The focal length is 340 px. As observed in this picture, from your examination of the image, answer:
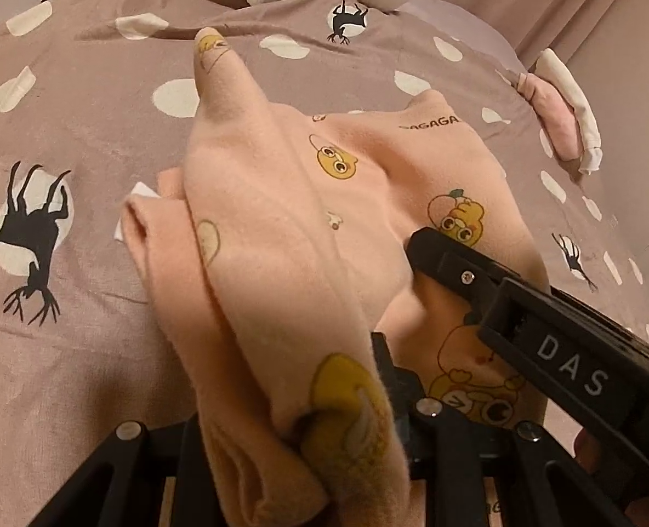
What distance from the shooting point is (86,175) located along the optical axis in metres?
0.165

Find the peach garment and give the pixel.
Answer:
[277, 206]

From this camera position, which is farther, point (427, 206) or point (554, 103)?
point (554, 103)

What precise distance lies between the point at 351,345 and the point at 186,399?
0.345ft

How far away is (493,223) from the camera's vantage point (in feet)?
0.393

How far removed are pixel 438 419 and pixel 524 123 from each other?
666mm

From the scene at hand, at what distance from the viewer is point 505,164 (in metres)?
0.422

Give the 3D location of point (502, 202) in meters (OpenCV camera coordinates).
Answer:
(0.073, -0.025, 0.122)

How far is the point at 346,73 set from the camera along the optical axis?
1.245 feet

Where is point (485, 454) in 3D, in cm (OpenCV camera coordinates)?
(4.0, 4.8, 6.7)

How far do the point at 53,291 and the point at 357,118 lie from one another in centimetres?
17.8

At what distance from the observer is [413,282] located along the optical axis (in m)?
0.129

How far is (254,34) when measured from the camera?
351 millimetres

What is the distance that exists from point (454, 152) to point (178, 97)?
0.231 metres

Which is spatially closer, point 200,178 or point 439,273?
point 200,178

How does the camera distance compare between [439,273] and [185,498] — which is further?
[439,273]

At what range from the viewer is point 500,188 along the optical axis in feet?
0.413

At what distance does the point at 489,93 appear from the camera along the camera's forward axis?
0.519 meters
